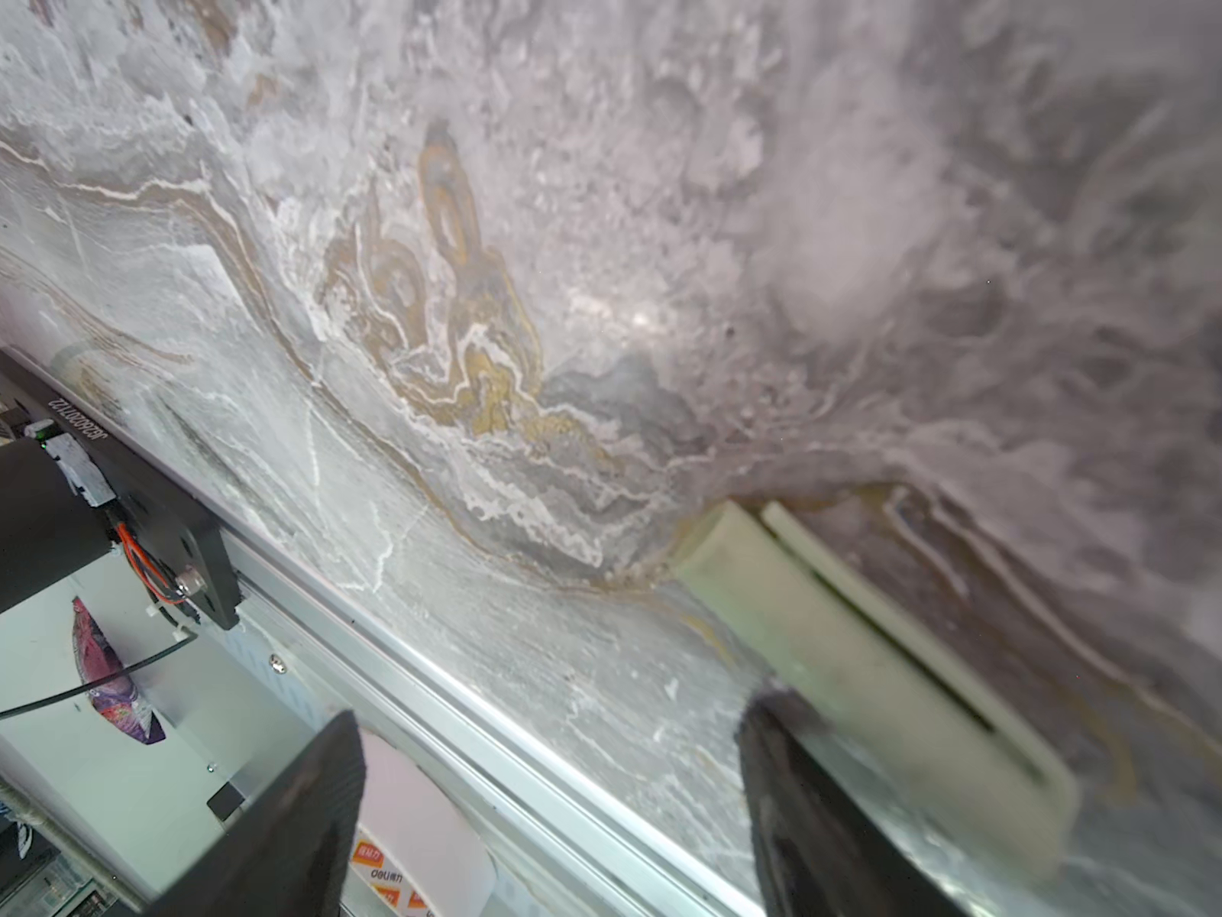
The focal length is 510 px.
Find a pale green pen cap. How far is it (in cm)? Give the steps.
Position in the image: (865, 659)
Endpoints: (838, 733), (933, 635)
Size in pixels = √((933 − 838)² + (733 − 635)²) = 136 px
Physical size ≈ 2.0 cm
Distance = focal length × physical size / size in pixels = 510 × 2.0 / 136 = 7.5 cm
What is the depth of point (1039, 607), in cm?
6.0
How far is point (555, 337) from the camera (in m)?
0.081
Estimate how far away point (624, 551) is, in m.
0.094
